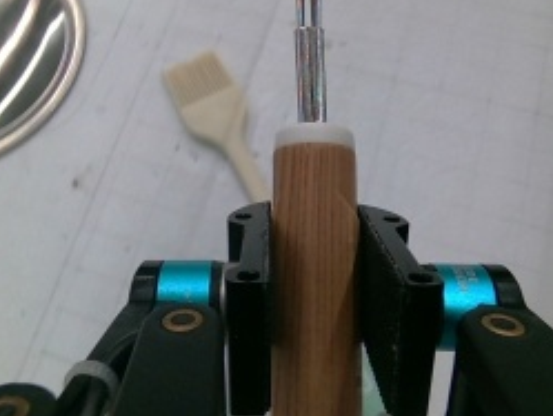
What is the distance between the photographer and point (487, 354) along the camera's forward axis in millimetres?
64

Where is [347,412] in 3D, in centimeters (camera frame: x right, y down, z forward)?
(1.2, 3.6, 8.4)

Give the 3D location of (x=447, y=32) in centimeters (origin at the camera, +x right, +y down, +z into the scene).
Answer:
(9.0, -9.2, 25.8)

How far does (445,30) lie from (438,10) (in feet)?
0.043

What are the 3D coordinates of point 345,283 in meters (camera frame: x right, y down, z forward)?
(0.012, 0.013, 0.084)

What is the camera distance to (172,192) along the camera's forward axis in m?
0.232

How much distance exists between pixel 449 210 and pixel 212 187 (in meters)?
0.112

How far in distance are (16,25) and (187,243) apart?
0.155m

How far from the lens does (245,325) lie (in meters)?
0.073

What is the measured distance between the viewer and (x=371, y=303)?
0.274 feet

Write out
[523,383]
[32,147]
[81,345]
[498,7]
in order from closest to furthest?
[523,383], [81,345], [32,147], [498,7]

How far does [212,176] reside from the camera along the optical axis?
233mm

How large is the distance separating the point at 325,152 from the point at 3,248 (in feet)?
0.649

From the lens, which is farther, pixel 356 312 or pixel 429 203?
pixel 429 203

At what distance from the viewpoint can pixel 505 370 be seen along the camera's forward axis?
2.38 inches

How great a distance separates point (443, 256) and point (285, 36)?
0.457 feet

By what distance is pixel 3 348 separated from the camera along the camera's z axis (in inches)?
8.22

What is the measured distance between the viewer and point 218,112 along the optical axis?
24.2cm

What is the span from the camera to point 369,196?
0.228 metres

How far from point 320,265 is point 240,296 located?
18 mm

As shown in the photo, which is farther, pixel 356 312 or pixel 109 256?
pixel 109 256

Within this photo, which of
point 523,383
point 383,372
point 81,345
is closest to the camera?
point 523,383
